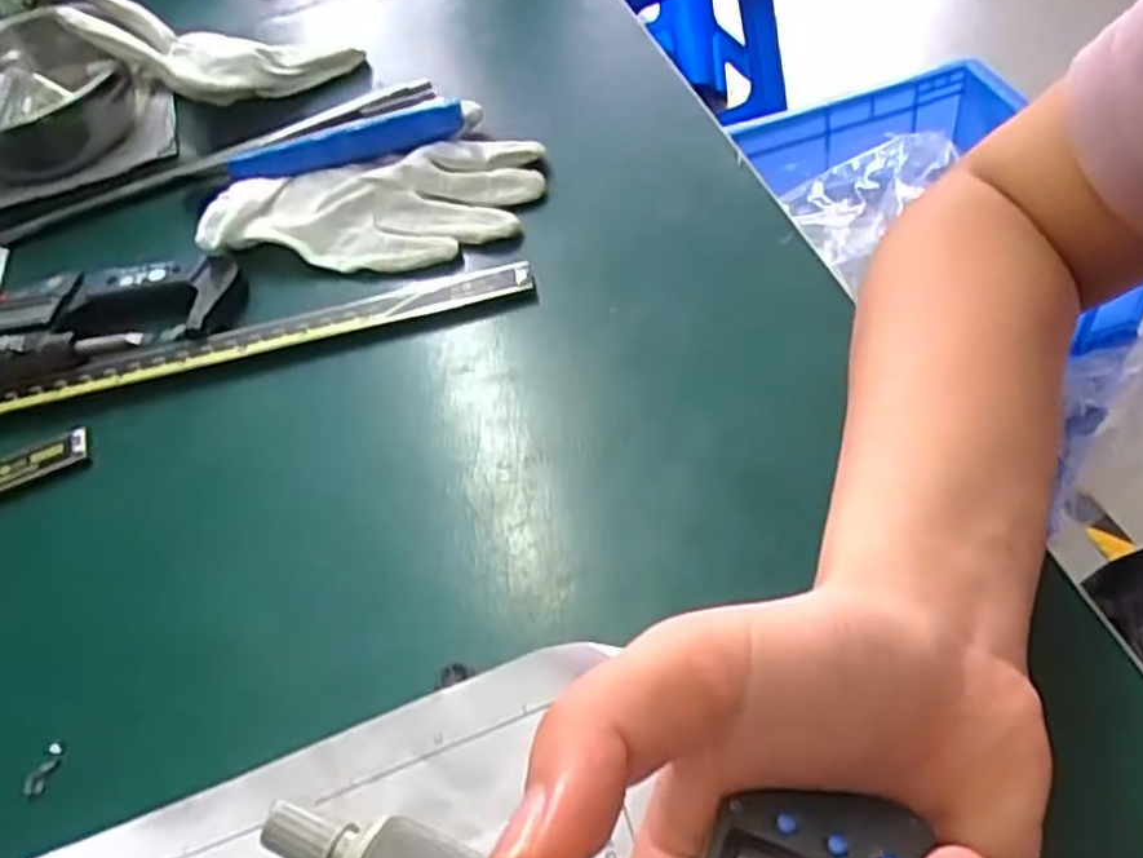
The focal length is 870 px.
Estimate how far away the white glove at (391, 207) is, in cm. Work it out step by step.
Opposite edges: (197, 247), (546, 178)
Real size ~ 16.7 cm
Size in the image = sqrt((546 - 197)**2 + (247 - 178)**2) = 356 px
Depth = focal length * real size / size in the image = 870 * 16.7 / 356 = 40.8 cm
